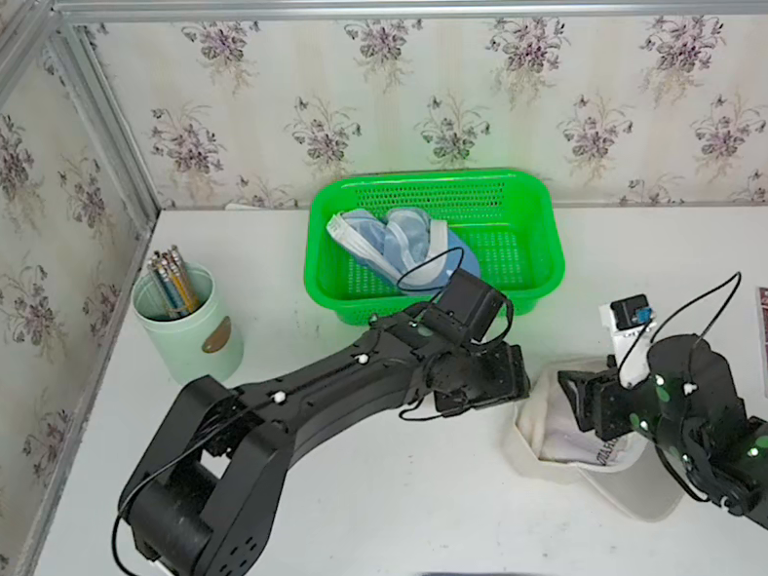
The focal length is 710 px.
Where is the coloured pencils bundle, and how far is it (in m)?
(175, 287), 0.922 m
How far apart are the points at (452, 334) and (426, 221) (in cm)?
45.8
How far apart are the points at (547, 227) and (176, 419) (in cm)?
68.7
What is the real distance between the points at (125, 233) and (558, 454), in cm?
80.6
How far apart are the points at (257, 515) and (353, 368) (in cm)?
14.8
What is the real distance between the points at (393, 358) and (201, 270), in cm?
44.3
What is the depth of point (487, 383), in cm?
80.8
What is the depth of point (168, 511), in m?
0.49
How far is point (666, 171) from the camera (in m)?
1.22
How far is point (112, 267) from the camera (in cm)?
111.7
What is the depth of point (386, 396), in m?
0.61
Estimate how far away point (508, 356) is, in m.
0.82
